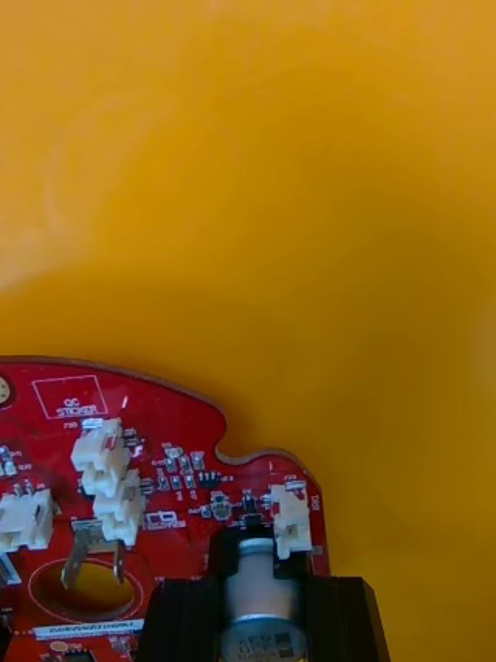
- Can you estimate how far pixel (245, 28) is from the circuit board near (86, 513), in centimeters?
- ~7.9 cm
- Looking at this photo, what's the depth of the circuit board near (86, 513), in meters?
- ~0.102 m
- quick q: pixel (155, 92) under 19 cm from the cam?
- yes
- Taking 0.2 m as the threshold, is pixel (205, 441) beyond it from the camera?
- no
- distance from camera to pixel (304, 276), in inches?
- ~3.7 in
